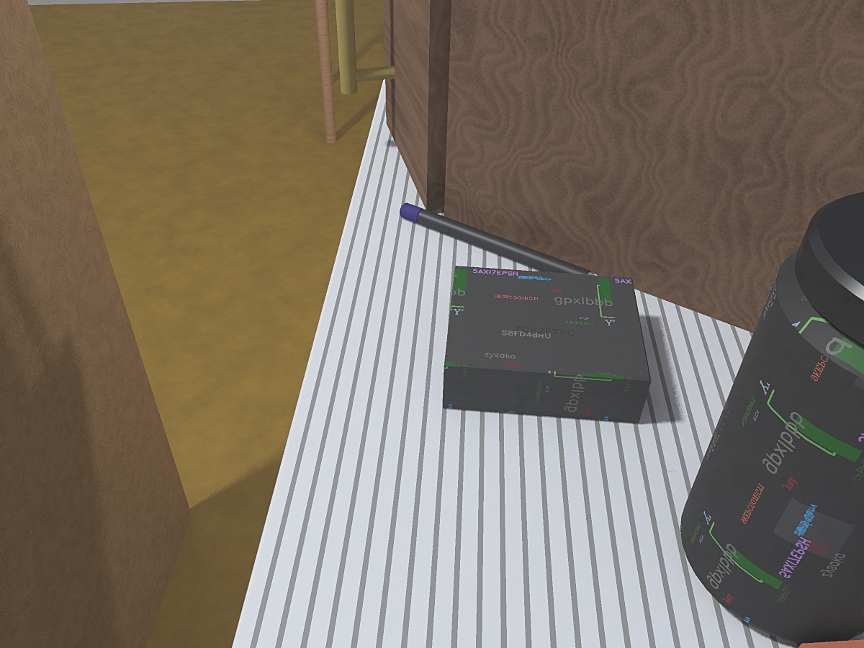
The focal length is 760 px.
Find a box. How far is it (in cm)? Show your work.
Location: (545, 345)
Opposite edges: (447, 335), (645, 351)
Size in the image = sqrt((645 - 447)^2 + (351 - 335)^2) = 199 px
Actual size: about 8.8 cm
Depth = focal length * actual size / size in the image = 760 * 8.8 / 199 = 33.6 cm
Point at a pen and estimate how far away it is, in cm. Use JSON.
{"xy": [489, 241], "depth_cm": 43.0}
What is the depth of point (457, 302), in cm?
35.6
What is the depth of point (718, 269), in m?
0.38
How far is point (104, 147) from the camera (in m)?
2.04
